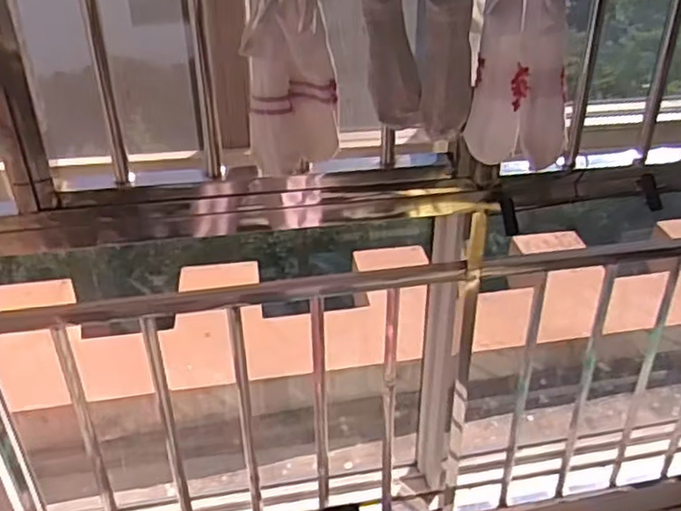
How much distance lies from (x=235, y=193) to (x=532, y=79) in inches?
49.84

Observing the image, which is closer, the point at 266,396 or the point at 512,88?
the point at 512,88

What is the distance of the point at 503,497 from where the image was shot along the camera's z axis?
149.3 cm

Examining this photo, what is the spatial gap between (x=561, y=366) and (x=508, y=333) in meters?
0.321

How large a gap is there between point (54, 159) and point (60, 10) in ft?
0.666

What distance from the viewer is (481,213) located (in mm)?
1048

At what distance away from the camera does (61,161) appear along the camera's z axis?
0.913 metres

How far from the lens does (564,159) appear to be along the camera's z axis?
1.006 metres

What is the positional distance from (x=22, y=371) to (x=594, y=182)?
1.460 m

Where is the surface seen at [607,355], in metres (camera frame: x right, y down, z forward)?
(0.750, 0.277, 1.855)

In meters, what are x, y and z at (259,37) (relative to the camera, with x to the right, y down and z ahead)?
(-0.098, -0.266, 0.799)

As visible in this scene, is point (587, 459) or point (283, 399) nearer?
point (587, 459)

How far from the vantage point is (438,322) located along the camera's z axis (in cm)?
132.7

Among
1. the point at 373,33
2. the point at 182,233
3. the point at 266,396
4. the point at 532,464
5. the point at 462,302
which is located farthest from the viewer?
the point at 182,233

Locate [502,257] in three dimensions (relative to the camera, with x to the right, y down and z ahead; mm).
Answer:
(617, 6, 2509)

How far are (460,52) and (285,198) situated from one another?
1.169 meters

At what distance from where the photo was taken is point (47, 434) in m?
1.787

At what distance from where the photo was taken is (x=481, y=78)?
81.5 centimetres

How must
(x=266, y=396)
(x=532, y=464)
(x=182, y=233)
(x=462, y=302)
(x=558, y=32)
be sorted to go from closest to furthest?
1. (x=558, y=32)
2. (x=462, y=302)
3. (x=532, y=464)
4. (x=266, y=396)
5. (x=182, y=233)

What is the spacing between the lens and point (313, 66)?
82.6cm

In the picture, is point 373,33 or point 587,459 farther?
point 587,459

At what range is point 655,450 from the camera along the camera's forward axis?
1.491 metres

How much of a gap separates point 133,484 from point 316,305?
97.8 centimetres
